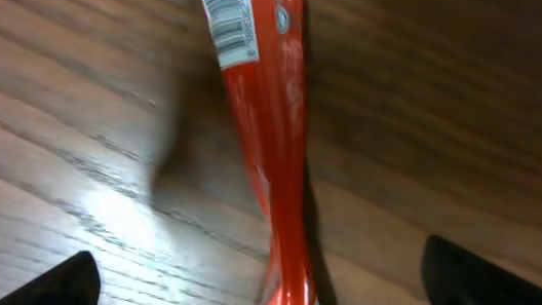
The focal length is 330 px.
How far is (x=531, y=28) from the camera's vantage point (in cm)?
11.9

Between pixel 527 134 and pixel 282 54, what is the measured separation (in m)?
0.096

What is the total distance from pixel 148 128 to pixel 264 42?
0.049 m

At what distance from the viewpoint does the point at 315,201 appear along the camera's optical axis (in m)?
0.125

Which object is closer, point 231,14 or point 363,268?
point 231,14

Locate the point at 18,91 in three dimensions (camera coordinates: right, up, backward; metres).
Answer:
(-0.085, 0.020, -0.106)

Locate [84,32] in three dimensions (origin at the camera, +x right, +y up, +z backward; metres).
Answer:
(-0.061, 0.039, -0.104)

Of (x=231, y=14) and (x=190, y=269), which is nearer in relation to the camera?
(x=231, y=14)

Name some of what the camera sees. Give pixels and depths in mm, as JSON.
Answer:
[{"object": "slim red packet", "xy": [274, 163], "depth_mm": 110}, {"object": "white barcode label", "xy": [231, 14], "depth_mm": 99}]

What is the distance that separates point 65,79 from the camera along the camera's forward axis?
0.107 metres

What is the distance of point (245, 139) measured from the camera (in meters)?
0.110

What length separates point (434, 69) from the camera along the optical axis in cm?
11.9

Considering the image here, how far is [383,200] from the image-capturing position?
128 millimetres

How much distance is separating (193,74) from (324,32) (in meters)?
0.046

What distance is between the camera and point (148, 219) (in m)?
0.120

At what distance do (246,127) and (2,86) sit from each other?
83mm

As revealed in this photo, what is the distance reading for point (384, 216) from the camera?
0.129 metres
